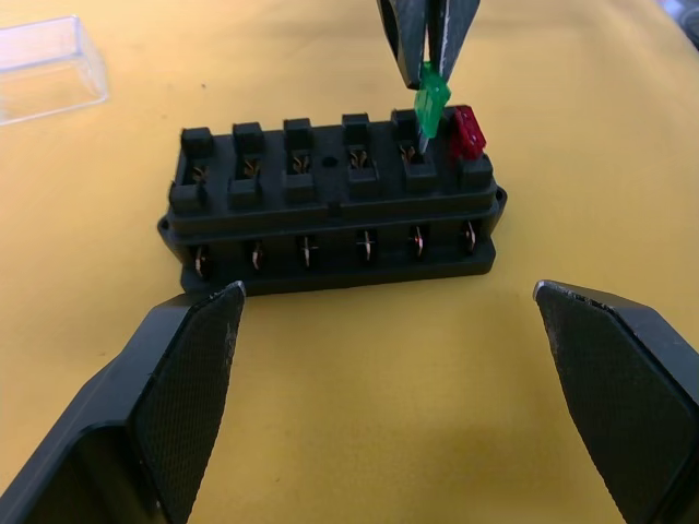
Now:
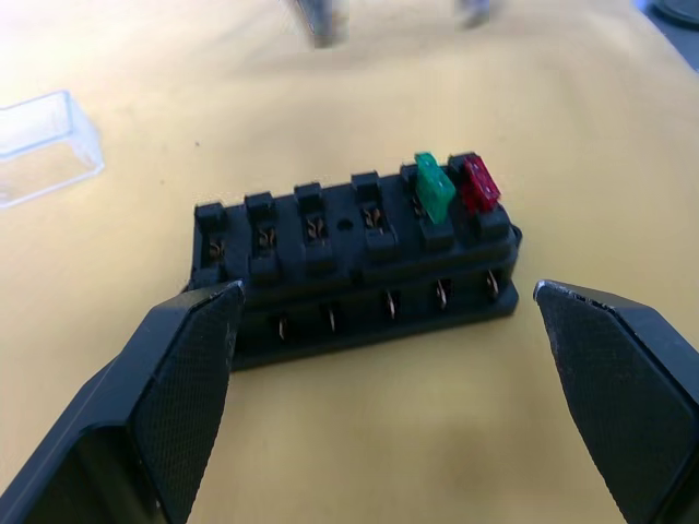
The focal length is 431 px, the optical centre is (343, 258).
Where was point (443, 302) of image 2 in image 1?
[420, 249]
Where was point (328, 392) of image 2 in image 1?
[295, 324]
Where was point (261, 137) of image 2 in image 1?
[266, 84]
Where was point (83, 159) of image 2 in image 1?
[88, 88]
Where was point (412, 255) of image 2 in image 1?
[393, 195]
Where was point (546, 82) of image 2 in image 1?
[557, 62]
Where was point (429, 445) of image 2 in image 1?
[387, 382]
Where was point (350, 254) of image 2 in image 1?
[331, 188]
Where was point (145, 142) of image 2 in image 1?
[151, 78]
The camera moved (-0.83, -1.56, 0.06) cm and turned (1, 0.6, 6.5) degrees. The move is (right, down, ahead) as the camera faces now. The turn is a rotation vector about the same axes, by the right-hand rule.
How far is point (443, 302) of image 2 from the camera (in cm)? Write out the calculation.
Match in image 1: (420, 249)
Lens distortion: small
Without the rotation = (420, 249) rotated by (-1, -0.6, -6.5) degrees = (414, 248)
Shift in y = 248 - 302 = -54 px
Pixels from centre = 248 - 258 = -10 px
Depth = (focal length × move down - pixels from centre × move ahead) / shift = (431 × (-1.56) - (-10) × 0.06) / (-54) = (-672.36 - (-0.6)) / (-54) = -671.76 / (-54) = 12.4 cm
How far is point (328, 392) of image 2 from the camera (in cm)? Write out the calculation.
Match in image 1: (295, 324)
Lens distortion: small
Without the rotation = (295, 324) rotated by (-1, -0.6, -6.5) degrees = (299, 337)
Shift in y = 337 - 392 = -55 px
Pixels from centre = 337 - 258 = 79 px
Depth = (focal length × move down - pixels from centre × move ahead) / shift = (431 × (-1.56) - 79 × 0.06) / (-55) = (-672.36 - 4.74) / (-55) = -677.1 / (-55) = 12.3 cm
